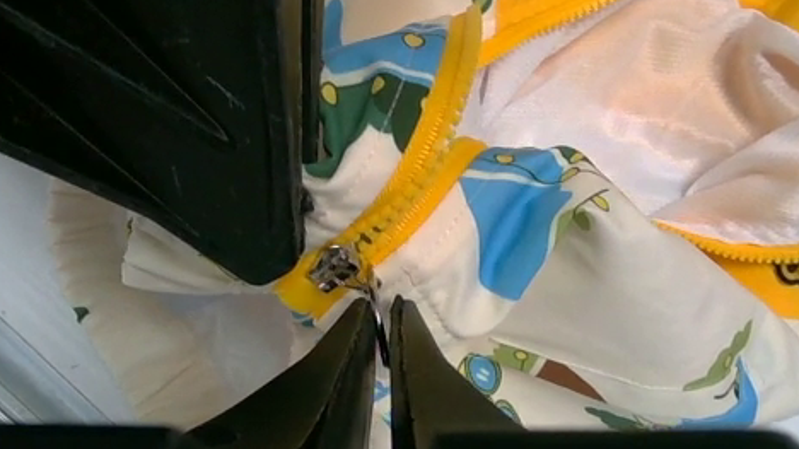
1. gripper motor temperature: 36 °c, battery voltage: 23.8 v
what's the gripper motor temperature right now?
the gripper motor is at 36 °c.
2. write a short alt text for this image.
a robot gripper at the zipper of a colorful printed fabric item.
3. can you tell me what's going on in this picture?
black gripper fingers are down at the metal zipper pull on a white patterned piece of fabric with yellow zipper trim.
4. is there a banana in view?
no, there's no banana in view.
